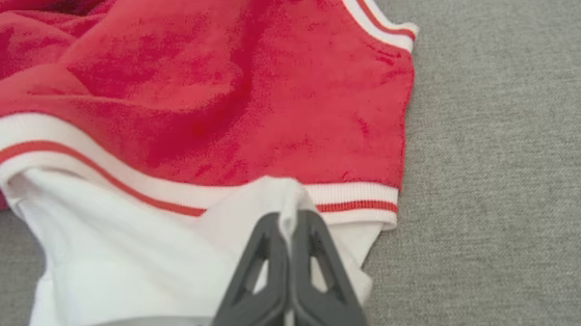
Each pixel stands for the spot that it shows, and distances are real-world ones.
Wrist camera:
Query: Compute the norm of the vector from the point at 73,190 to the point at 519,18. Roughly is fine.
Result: ~0.20 meters
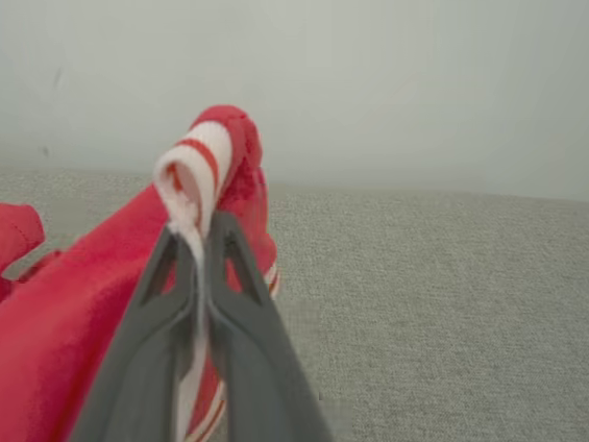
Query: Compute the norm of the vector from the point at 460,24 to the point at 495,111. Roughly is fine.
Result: ~0.09 meters
